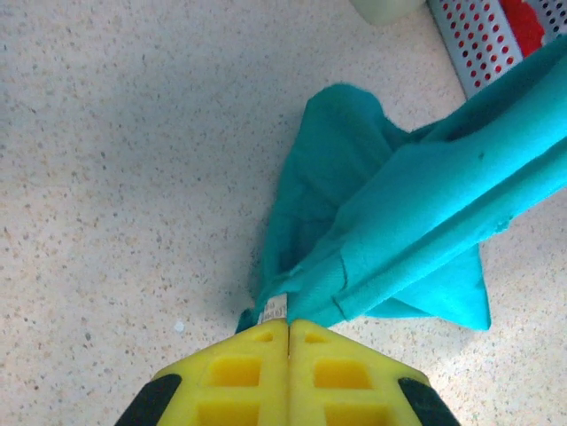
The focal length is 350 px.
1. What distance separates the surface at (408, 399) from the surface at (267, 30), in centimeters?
About 39.4 cm
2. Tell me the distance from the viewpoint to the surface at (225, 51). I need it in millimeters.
About 349 mm
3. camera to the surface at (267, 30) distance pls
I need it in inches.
About 14.7 in
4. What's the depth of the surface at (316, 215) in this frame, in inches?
About 12.4 in
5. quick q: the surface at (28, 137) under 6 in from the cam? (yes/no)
No
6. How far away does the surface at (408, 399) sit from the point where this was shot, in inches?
About 2.2 in
